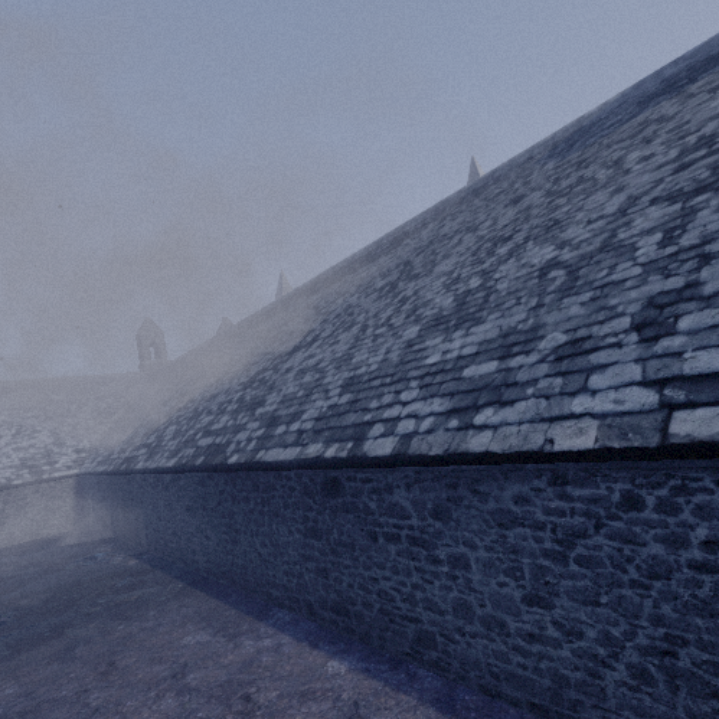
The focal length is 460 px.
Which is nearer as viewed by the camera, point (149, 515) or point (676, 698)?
point (676, 698)

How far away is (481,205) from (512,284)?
4.86 metres

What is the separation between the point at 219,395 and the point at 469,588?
39.1ft

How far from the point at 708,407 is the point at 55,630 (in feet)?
41.0

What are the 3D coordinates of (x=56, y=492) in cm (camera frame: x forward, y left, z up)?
(2440, 1572, -699)

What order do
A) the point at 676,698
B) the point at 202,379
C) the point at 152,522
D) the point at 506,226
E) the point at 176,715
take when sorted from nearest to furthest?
1. the point at 676,698
2. the point at 176,715
3. the point at 506,226
4. the point at 152,522
5. the point at 202,379

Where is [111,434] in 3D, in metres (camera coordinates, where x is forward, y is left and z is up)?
(26.42, 13.89, -4.30)

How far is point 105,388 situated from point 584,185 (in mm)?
32136

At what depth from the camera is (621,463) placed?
153 inches

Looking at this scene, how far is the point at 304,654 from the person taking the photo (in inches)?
268

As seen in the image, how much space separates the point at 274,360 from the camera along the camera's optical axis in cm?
1372

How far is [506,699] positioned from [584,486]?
2770mm

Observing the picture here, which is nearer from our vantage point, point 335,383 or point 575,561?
point 575,561

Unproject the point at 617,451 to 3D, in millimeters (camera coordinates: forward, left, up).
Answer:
(3714, -2160, -777)

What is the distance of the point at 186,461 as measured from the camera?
1210cm

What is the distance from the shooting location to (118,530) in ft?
62.7

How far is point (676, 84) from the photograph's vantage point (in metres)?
8.27

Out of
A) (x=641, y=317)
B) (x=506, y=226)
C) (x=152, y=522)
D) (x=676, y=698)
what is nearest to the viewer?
(x=676, y=698)

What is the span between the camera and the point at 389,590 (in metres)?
6.28

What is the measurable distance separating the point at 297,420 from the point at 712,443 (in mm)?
6904

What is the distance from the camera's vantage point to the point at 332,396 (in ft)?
28.2

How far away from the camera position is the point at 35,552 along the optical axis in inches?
775

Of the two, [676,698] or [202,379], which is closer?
[676,698]
